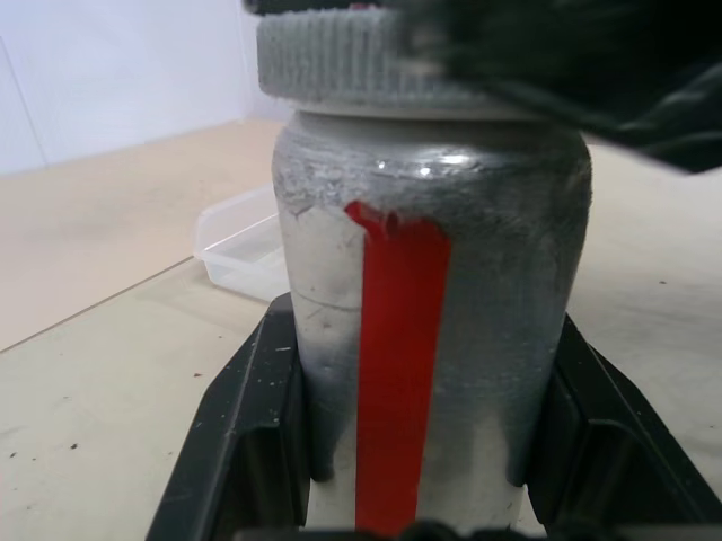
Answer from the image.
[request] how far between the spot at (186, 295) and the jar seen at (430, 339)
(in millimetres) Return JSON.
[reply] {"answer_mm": 244}
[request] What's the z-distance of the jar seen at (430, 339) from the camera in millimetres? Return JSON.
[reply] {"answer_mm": 56}
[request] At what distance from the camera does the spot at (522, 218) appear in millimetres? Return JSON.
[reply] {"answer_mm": 53}
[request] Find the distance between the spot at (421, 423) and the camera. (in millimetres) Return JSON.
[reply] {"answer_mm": 62}
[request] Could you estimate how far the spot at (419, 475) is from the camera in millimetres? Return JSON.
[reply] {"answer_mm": 67}
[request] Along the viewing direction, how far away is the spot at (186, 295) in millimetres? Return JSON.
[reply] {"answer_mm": 272}
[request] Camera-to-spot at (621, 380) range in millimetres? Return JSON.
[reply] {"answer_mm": 65}
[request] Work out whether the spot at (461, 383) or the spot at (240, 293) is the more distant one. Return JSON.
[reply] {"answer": "spot at (240, 293)"}
